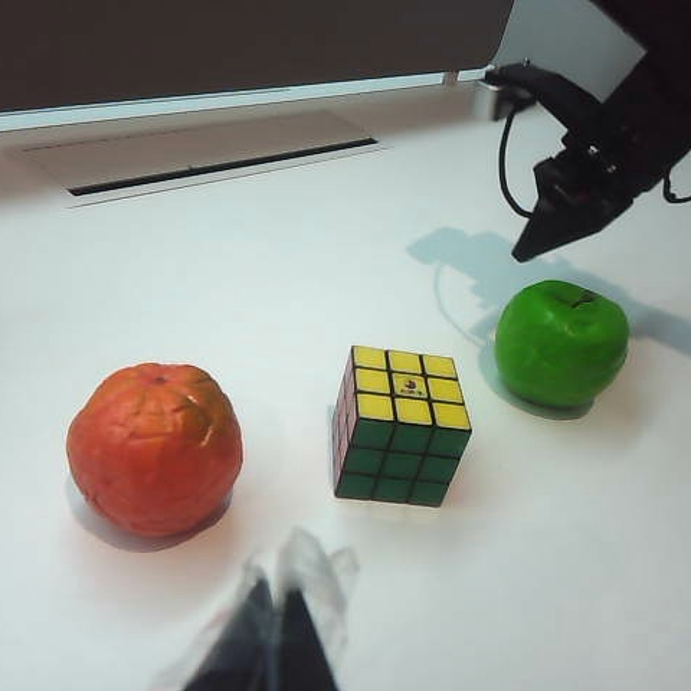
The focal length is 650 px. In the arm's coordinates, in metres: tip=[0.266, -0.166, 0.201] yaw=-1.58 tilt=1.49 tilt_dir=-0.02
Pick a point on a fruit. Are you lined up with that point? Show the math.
Fruit: at (156, 451)
Where the gripper would land if lowered straight down: below the image
Error right in the image ≈ -0.052 m
Error up in the image ≈ 0.135 m
Image right, in the arm's axes = (cos(yaw), sin(yaw)) = (cos(-1.58), sin(-1.58)) = (-0.009, -1.000)
Image up, in the arm's axes = (-sin(yaw), cos(yaw)) = (1.000, -0.009)
Move = error right × image right + error up × image up = -0.052 × (-0.009, -1.000) + 0.135 × (1.000, -0.009) = (0.135, 0.051) m
New position = tip + move = (0.266, -0.166) + (0.135, 0.051) = (0.401, -0.115) m
Distance to move = √(0.135² + 0.051²) = 0.144 m
Lined up (within 0.02 m)? 0.144 ≥ 0.02, so no
